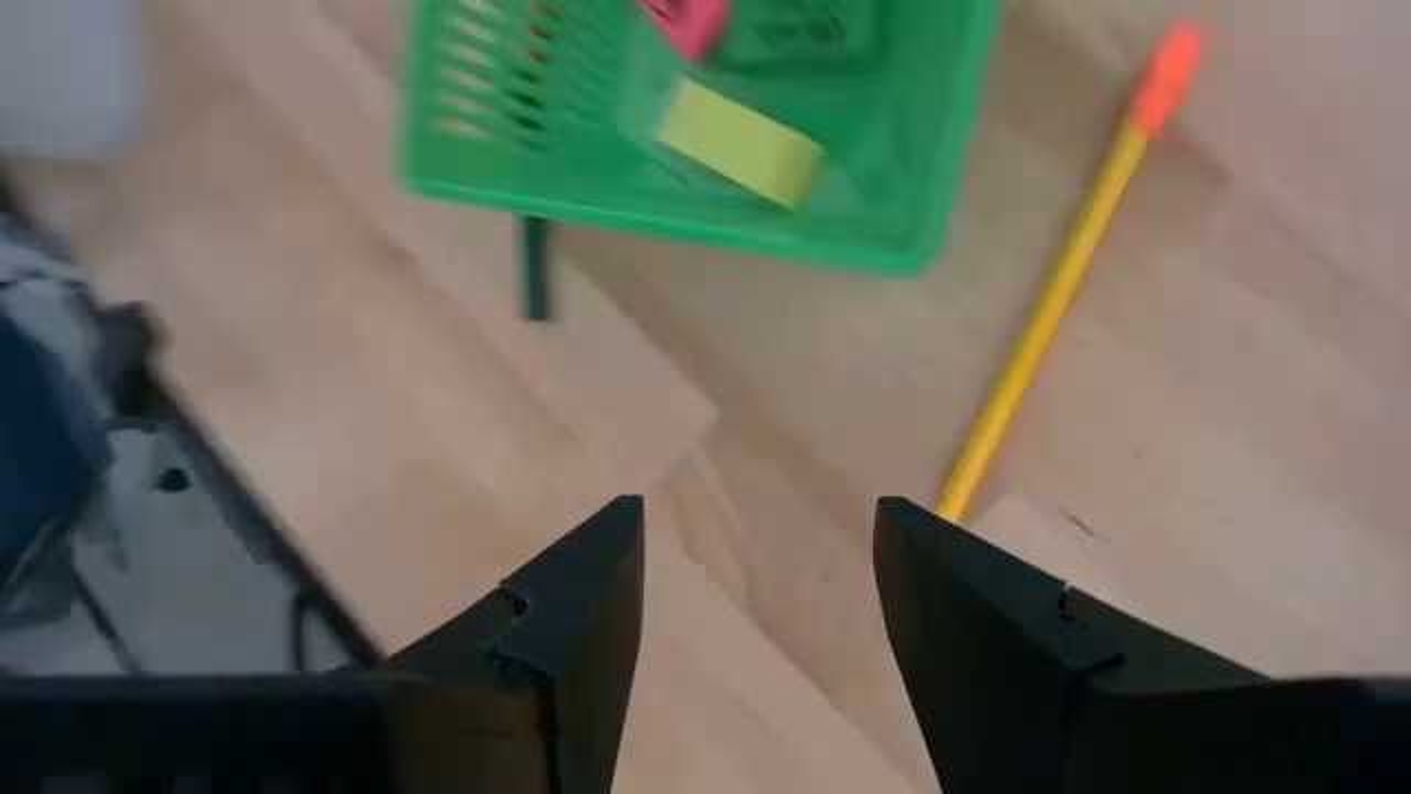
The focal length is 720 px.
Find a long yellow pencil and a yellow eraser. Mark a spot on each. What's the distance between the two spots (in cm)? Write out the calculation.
Long yellow pencil: at (1178, 54), depth: about 17.2 cm
Yellow eraser: at (733, 140), depth: about 21.3 cm
Gap across the image: about 10.6 cm
Depth gap = 21.3 - 17.2 = 4.1 cm
Distance = sqrt(gap across the image^2 + depth gap^2) = sqrt(10.6^2 + 4.1^2) = 11.4 cm
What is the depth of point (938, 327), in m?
0.21
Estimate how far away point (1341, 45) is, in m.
0.16
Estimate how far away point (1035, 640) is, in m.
0.07
